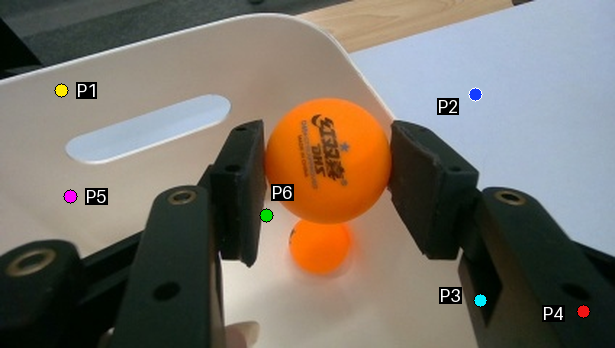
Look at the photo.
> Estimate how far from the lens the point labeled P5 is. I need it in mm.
171 millimeters
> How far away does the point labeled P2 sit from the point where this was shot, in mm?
304 millimeters
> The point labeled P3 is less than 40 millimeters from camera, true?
no
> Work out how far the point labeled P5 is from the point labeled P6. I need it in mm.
126 millimeters
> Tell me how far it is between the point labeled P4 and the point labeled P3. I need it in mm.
23 millimeters
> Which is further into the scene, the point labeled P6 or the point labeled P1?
the point labeled P6
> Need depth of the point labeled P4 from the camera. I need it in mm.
50 millimeters
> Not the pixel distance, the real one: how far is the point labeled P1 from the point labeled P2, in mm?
320 millimeters
